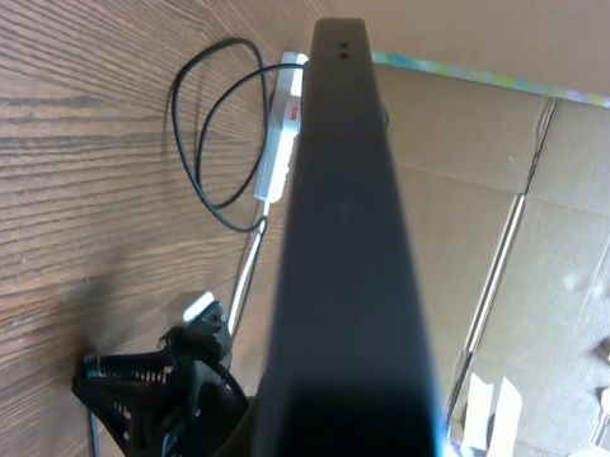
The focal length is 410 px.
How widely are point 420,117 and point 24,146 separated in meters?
0.85

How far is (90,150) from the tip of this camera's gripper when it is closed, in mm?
249

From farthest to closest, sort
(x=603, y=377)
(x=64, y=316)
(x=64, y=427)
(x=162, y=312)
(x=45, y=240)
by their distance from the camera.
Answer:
(x=603, y=377), (x=162, y=312), (x=64, y=427), (x=64, y=316), (x=45, y=240)

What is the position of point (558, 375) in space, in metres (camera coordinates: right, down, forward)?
(0.574, 0.333, 0.927)

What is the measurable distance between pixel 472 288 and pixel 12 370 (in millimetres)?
901

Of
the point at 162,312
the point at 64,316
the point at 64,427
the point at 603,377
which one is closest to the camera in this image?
the point at 64,316

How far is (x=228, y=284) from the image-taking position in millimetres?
586

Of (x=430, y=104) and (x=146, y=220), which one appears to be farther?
(x=430, y=104)

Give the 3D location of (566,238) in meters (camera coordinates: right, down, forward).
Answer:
(0.571, 0.021, 0.896)

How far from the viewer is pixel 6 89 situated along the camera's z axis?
0.699ft

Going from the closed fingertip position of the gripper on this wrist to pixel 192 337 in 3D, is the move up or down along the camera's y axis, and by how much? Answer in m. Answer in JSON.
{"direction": "down", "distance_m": 0.041}

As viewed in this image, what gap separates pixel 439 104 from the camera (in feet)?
3.06

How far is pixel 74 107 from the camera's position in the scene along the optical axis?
0.841 ft

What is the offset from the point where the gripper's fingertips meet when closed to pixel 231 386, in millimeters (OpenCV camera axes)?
(-57, 91, 229)

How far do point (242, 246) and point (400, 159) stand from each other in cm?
51.6

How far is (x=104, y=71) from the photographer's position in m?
0.27

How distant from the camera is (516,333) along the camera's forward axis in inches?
37.02

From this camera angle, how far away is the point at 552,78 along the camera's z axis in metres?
0.76

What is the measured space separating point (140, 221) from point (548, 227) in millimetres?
871

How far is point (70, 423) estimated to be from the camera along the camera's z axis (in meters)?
0.34

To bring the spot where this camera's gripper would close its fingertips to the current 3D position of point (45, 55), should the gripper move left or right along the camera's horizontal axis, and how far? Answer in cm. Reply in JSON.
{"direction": "left", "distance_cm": 14.4}

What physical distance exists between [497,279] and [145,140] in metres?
0.85

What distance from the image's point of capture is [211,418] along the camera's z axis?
0.952ft

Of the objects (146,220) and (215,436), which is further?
(146,220)

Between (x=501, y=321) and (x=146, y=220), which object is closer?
(x=146, y=220)

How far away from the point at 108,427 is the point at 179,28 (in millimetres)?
322

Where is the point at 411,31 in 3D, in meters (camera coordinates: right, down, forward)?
(0.182, -0.339, 0.705)
